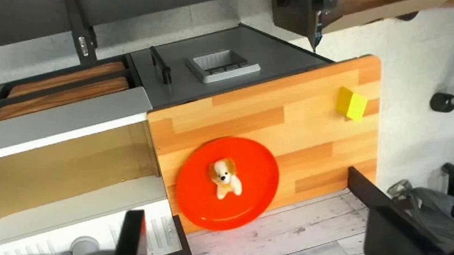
To pick up the yellow block, how wide is it across? Measure in cm. Return JSON. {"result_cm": 4.9}
What is the depth value of the toy dog? Measure in cm. Return JSON. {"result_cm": 67.4}
Is the red plate's width bigger than 40 cm? Return JSON. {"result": false}
How far off is the faucet from whoever took this picture? Measure in cm. Return JSON. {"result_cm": 70.7}
